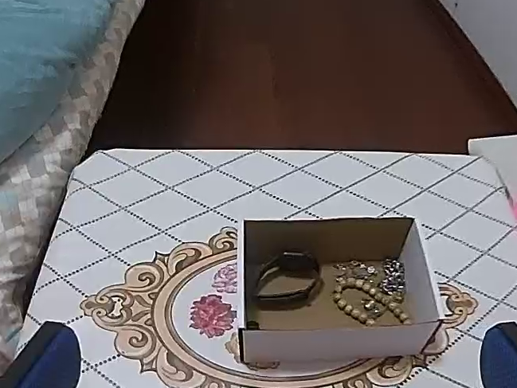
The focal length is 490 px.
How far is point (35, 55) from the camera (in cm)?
58.3
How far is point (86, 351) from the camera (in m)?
0.431
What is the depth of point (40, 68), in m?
0.586
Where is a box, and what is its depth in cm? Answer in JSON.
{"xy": [323, 337], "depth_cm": 40.3}
